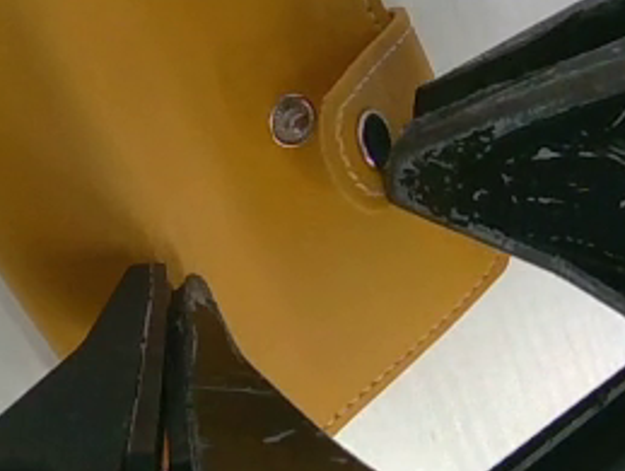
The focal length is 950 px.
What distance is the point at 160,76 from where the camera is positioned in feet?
0.484

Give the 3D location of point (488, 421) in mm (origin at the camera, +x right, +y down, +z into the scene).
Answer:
(38, 40, 218)

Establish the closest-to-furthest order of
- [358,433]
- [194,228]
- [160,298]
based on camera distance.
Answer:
[160,298] → [194,228] → [358,433]

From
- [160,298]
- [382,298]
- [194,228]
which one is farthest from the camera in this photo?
[382,298]

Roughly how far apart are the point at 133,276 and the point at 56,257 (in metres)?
0.016

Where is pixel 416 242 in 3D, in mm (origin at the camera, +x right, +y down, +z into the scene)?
(18, 1, 179)

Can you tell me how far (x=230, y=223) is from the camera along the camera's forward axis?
159 millimetres

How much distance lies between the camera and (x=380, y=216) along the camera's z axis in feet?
0.567

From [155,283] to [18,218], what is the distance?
0.025 metres

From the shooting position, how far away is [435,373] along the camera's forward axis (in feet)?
0.679

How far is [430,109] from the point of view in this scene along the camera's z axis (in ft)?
0.505

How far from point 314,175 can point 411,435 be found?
2.77 inches

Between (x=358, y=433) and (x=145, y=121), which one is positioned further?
(x=358, y=433)

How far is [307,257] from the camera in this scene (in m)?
0.168

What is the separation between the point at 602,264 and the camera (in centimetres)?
14.0

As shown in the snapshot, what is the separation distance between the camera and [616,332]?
235mm

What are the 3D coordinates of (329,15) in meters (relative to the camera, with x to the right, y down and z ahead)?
(0.003, -0.037, 0.160)

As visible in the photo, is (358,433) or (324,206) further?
(358,433)

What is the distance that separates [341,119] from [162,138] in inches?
1.13

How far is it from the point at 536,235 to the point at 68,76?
0.073m

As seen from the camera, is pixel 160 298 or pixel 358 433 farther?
pixel 358 433

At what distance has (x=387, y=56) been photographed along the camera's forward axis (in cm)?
16.3
